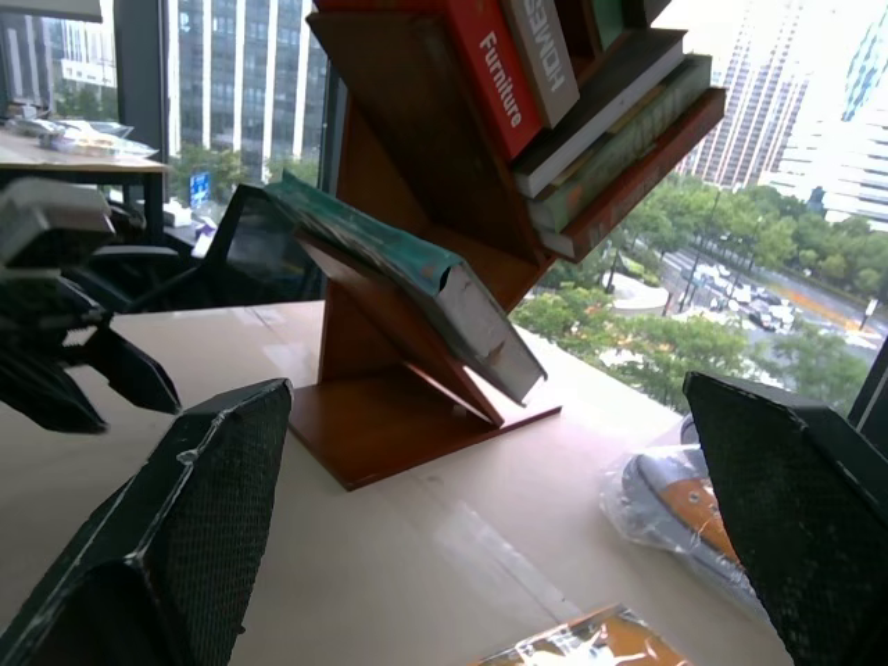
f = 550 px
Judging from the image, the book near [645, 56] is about 17 cm long.
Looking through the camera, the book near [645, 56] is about 42 cm away.
